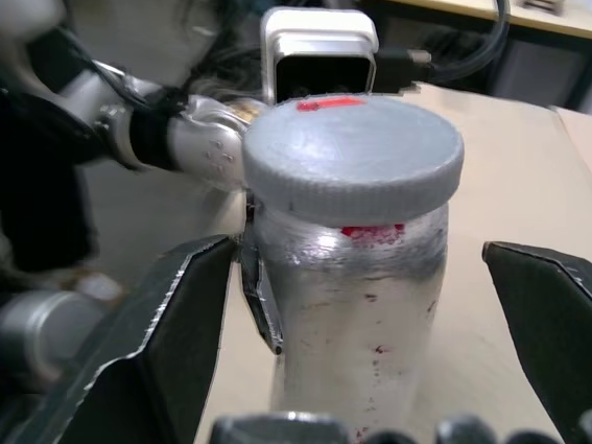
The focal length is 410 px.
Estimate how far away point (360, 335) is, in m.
0.088
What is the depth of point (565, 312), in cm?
7.4
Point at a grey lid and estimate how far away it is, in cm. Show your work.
Location: (377, 162)
Endpoints: (244, 160), (463, 160)
Size in pixels = 463 - 244 = 219 px
Actual size ≈ 4.5 cm
Depth = focal length · actual size / size in pixels = 410 · 4.5 / 219 = 8.4 cm
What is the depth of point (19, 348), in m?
0.324
